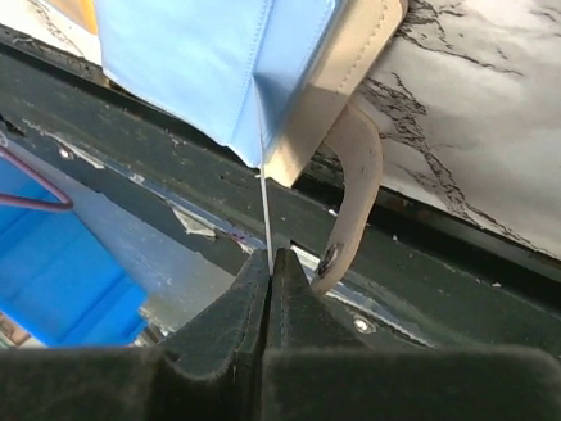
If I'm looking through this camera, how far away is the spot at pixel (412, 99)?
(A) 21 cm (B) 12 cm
B
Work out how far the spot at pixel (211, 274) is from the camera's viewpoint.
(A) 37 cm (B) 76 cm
A
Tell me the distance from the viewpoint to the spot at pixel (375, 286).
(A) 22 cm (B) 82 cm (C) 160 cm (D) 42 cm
A
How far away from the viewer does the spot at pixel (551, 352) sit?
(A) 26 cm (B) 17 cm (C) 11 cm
B
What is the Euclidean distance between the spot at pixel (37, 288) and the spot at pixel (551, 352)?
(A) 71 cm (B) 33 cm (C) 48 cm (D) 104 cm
C
